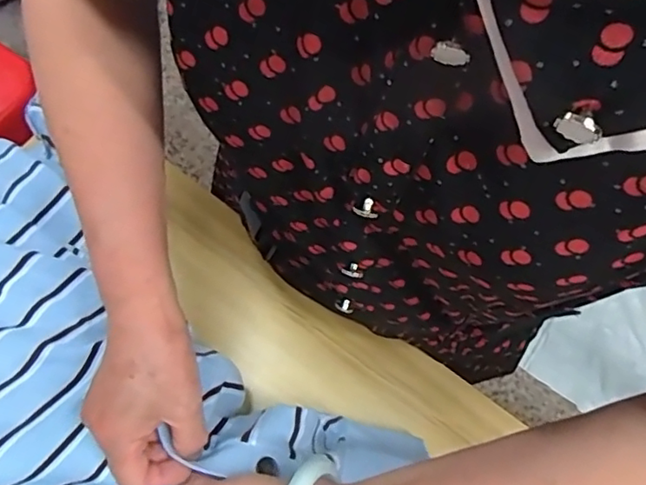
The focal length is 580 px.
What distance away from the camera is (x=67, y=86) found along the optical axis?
0.313m

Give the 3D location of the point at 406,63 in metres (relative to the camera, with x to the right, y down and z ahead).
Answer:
(0.027, -0.057, 0.189)

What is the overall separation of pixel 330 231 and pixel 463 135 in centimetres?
11.3

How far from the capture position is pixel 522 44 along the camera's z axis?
0.496 ft

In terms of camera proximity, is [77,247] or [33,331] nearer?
[33,331]

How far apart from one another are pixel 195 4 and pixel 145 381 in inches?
8.08

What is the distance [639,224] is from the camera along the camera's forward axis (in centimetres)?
18.7

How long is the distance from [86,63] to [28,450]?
26.0 centimetres

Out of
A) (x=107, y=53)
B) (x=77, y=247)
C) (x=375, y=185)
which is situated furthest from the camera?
(x=77, y=247)

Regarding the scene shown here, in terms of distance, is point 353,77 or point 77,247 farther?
point 77,247

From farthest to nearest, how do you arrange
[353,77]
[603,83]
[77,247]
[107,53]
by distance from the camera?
[77,247] > [107,53] > [353,77] > [603,83]

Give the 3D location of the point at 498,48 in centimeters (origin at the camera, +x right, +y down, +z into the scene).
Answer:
(4.7, -5.2, 15.7)

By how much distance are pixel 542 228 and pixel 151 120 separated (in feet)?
0.760

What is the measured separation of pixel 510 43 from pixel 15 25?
167.5cm

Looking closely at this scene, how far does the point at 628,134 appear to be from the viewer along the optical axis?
156 mm

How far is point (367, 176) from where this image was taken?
0.769 feet

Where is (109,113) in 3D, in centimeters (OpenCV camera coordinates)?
(-11.8, -7.1, 32.3)

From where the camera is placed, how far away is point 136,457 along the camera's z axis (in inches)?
13.09

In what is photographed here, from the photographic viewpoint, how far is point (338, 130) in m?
0.229

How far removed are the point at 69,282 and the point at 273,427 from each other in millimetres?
199

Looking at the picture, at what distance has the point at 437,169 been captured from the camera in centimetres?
21.1

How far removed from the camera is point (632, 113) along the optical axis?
151mm

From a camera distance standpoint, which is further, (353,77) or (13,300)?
(13,300)
